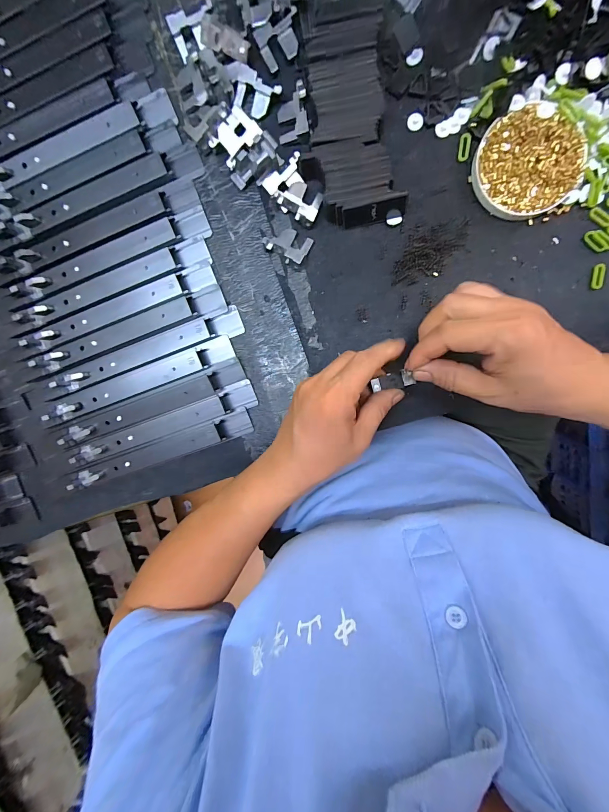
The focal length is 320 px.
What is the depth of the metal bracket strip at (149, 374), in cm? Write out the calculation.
Edges: (42, 420), (231, 346)
Actual span ≈ 18.0 cm
Span in pixels = √((231 − 42)² + (420 − 346)²) = 203 px
Distance from the camera = focal length × actual span / span in pixels = 320 × 18.0 / 203 = 28.4 cm
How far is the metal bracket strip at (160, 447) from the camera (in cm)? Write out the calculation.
Edges: (68, 481), (250, 420)
Actual span ≈ 17.6 cm
Span in pixels = √((250 − 68)² + (481 − 420)²) = 192 px
Distance from the camera = focal length × actual span / span in pixels = 320 × 17.6 / 192 = 29.3 cm
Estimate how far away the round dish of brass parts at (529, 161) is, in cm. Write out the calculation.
Edges: (530, 102), (530, 219)
Actual span ≈ 8.8 cm
Span in pixels = 219 − 102 = 117 px
Distance from the camera = focal length × actual span / span in pixels = 320 × 8.8 / 117 = 24.1 cm
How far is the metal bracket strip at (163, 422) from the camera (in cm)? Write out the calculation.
Edges: (71, 463), (254, 392)
Actual span ≈ 17.3 cm
Span in pixels = √((254 − 71)² + (463 − 392)²) = 196 px
Distance from the camera = focal length × actual span / span in pixels = 320 × 17.3 / 196 = 28.2 cm
